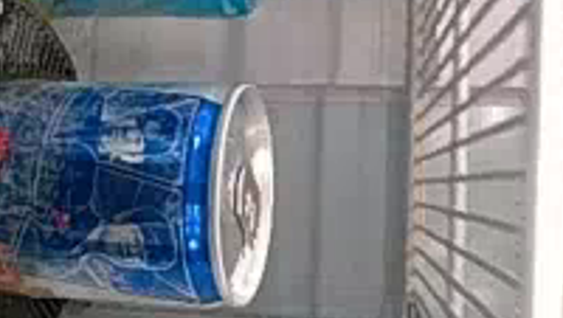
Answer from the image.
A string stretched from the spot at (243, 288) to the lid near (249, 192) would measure 2 centimetres.
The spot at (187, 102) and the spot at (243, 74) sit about 38 centimetres from each other.
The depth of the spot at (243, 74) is 51 centimetres.
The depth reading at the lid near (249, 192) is 14 centimetres.
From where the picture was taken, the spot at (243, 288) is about 14 centimetres away.
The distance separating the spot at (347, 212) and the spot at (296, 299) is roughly 8 centimetres.
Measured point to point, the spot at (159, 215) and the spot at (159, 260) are 1 centimetre apart.
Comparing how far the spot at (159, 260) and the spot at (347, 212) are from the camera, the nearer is the spot at (159, 260).
